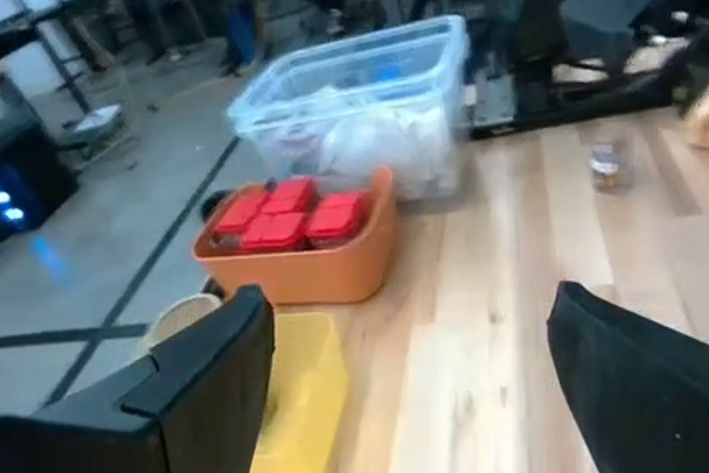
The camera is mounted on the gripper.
Q: Would the orange tray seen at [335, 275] remain out ahead of the end effector after it moves 90 centimetres forward?
A: no
Q: Compute the lateral displacement of the orange tray from the center of the fingertips. Report lengths in centimeters. Reply in plain English.
A: The left-right offset of the orange tray with respect to the end effector is 3.6 centimetres to the left.
